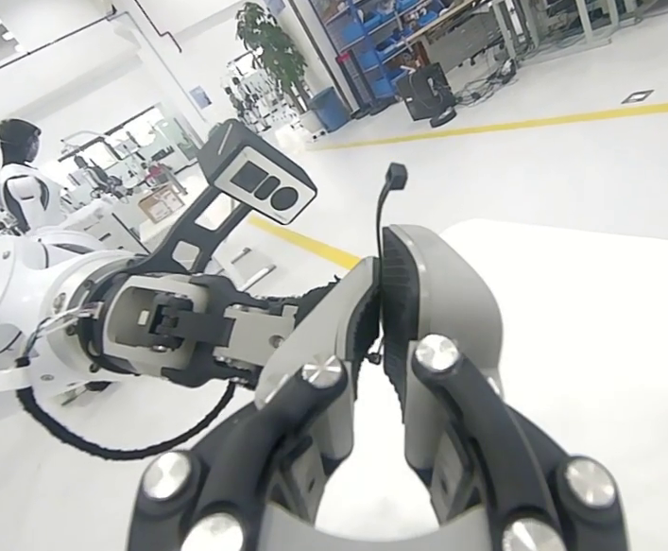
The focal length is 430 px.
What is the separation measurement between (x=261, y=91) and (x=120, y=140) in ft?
6.739

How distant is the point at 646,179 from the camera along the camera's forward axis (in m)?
1.540

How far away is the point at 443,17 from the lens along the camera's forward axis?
137.70 inches

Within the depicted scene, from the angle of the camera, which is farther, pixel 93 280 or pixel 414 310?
pixel 93 280

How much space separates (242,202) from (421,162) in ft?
9.649

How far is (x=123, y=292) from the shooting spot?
0.684 ft

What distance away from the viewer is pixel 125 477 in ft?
6.461

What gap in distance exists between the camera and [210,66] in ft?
20.575

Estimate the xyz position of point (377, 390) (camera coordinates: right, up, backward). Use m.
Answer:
(0.053, -0.128, -0.480)

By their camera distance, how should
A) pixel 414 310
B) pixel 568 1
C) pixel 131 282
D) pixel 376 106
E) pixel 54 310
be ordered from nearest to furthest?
pixel 414 310
pixel 131 282
pixel 54 310
pixel 568 1
pixel 376 106

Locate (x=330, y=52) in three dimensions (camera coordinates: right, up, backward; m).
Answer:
(-0.016, 2.450, -4.487)

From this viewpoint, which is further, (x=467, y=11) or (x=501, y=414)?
(x=467, y=11)

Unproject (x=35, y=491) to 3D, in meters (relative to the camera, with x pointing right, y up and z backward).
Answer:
(-1.436, -1.047, -2.305)

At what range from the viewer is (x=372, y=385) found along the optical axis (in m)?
0.492

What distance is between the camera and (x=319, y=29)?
433.3 cm

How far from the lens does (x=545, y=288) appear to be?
456 mm

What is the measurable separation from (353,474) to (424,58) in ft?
13.548

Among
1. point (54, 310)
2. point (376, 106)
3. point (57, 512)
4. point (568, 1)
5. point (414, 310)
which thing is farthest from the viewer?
point (376, 106)

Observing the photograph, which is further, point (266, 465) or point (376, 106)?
point (376, 106)

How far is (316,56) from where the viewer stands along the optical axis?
4.567 metres

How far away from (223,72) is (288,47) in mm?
1826

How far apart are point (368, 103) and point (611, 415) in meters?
4.984

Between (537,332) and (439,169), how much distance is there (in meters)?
2.486
